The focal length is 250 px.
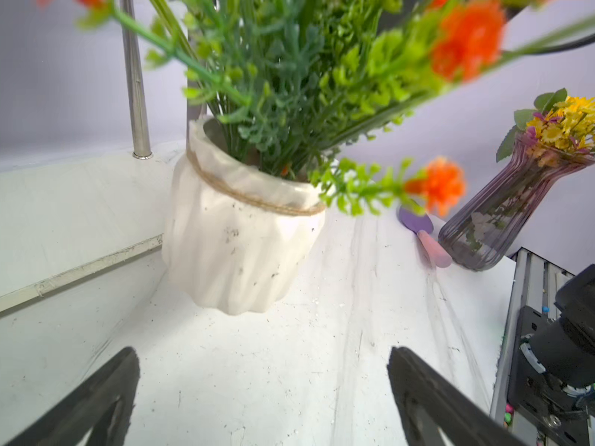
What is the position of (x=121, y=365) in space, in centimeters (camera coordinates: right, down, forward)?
(-5.8, 4.4, 7.6)

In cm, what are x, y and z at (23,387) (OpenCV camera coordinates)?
(-24.2, 13.6, 19.4)

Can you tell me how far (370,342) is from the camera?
0.33 m

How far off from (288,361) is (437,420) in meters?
0.23

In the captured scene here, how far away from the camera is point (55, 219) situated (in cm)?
25.3

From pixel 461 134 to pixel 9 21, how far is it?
0.85 m

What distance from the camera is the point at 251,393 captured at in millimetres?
249

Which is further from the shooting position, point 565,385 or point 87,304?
point 565,385

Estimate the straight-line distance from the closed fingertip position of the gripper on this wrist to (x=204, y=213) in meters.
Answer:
0.07

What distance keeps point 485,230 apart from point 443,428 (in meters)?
0.48

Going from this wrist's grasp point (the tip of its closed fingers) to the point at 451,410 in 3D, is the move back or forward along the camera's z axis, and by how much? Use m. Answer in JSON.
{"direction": "back", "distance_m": 0.023}

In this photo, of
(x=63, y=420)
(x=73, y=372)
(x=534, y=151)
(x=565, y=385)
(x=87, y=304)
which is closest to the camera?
(x=63, y=420)

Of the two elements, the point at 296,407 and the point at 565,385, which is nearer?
the point at 296,407

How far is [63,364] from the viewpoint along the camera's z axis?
0.703ft

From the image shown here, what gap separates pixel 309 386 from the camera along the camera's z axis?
0.891 feet

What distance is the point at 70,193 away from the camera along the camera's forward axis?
0.29 meters

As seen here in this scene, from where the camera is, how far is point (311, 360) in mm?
293

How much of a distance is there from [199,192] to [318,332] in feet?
0.86

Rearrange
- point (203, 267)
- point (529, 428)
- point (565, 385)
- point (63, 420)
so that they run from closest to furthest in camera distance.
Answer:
point (63, 420) → point (203, 267) → point (529, 428) → point (565, 385)

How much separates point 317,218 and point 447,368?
0.33 meters

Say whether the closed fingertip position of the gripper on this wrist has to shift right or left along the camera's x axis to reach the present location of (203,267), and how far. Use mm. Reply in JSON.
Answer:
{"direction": "left", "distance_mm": 39}

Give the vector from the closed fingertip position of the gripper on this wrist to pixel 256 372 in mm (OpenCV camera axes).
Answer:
(-34, 99, 169)

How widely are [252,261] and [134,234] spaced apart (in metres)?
0.22

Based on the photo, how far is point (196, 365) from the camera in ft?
0.82

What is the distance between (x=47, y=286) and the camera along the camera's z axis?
7.84 inches

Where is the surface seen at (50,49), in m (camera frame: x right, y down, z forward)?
(-0.402, -0.264, 0.358)
